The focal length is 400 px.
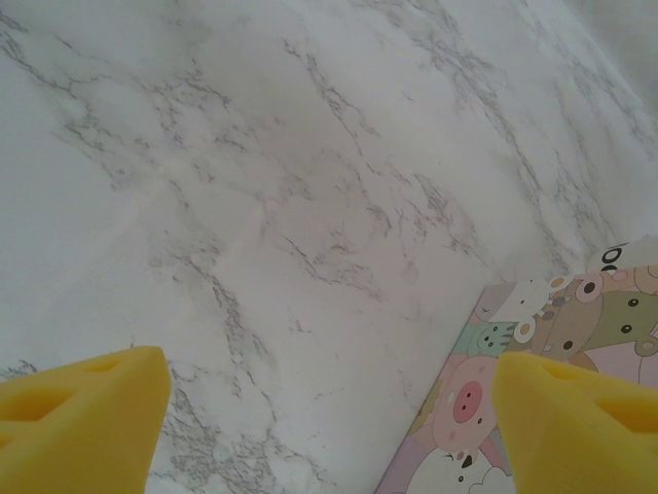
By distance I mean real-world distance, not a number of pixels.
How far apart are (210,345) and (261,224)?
0.080 metres

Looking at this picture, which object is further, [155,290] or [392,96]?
[392,96]

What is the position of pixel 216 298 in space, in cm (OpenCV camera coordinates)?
(-6.6, 3.2, 23.9)

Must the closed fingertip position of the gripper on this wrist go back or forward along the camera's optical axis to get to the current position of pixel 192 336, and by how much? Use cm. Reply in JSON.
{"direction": "forward", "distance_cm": 13.5}

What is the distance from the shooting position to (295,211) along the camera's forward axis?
0.889 feet

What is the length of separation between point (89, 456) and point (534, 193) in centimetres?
39.9

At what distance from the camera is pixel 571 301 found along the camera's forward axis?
0.815 feet

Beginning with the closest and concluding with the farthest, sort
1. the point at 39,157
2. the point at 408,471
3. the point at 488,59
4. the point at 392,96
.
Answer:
the point at 39,157 < the point at 408,471 < the point at 392,96 < the point at 488,59

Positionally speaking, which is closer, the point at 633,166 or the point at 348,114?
the point at 348,114

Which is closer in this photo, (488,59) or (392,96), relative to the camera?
(392,96)

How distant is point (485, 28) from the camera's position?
0.390m

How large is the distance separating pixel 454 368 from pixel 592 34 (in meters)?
0.448

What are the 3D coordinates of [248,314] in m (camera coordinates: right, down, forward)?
(-0.048, 0.042, 0.246)

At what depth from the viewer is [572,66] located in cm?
44.3

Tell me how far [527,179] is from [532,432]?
349 mm

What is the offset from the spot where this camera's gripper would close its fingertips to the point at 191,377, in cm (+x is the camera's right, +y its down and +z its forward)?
(-7.8, 4.4, 13.1)

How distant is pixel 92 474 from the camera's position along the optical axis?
0.068 metres

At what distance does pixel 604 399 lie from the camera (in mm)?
69

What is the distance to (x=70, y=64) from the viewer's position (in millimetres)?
228

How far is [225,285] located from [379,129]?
170mm

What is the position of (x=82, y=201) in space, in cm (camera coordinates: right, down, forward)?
(-13.4, -2.5, 21.9)

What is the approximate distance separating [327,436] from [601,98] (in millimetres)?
476

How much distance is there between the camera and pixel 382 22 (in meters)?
0.335

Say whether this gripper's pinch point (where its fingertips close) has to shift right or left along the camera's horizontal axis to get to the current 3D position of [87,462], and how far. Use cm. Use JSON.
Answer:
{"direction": "left", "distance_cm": 4.1}

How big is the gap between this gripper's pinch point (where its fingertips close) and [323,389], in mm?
174

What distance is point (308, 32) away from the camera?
0.301 meters

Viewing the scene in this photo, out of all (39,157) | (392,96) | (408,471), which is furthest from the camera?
(392,96)
